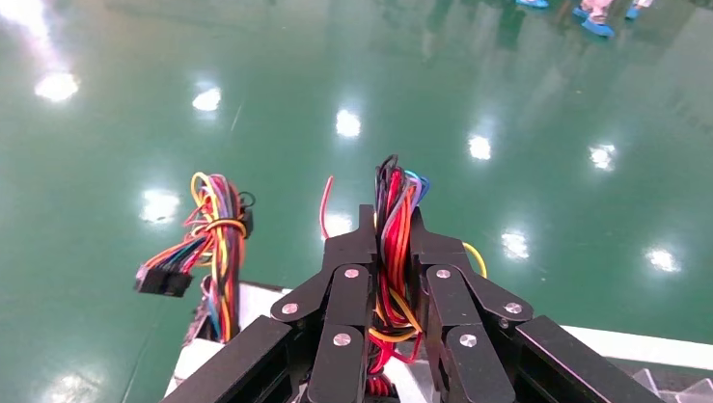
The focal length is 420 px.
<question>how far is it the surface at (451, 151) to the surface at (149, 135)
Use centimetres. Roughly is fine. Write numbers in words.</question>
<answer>One hundred thirty-two centimetres.</answer>
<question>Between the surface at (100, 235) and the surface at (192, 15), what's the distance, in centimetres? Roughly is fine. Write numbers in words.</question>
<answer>One hundred fifty-eight centimetres.</answer>
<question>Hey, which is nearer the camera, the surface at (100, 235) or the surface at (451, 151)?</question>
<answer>The surface at (100, 235).</answer>
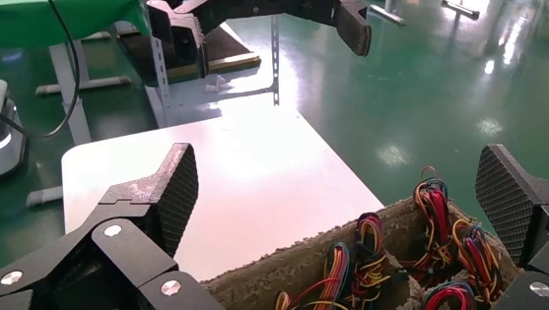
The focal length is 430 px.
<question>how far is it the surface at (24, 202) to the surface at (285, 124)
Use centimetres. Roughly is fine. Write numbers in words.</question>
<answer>One hundred eleven centimetres.</answer>
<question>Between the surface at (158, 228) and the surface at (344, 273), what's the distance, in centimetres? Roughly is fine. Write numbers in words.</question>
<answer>Thirty-three centimetres.</answer>
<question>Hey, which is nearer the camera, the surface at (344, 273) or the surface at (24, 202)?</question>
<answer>The surface at (344, 273).</answer>
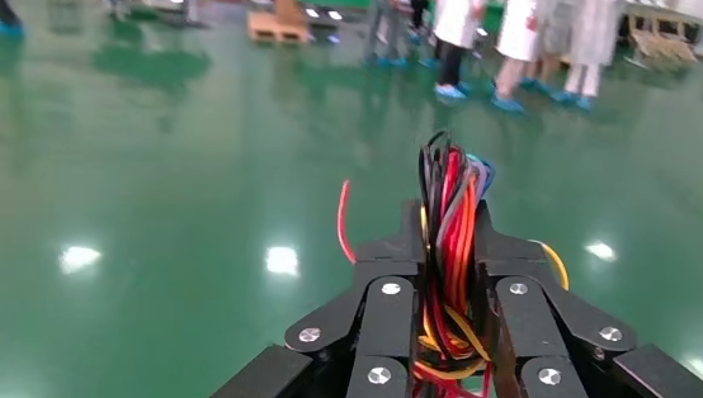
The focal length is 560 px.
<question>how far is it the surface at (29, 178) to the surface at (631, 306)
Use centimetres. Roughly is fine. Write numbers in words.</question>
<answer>Two hundred fifty-two centimetres.</answer>
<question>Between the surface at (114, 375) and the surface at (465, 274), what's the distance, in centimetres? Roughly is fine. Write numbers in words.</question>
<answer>One hundred seventy-four centimetres.</answer>
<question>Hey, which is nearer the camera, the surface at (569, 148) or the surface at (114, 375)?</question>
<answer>The surface at (114, 375).</answer>
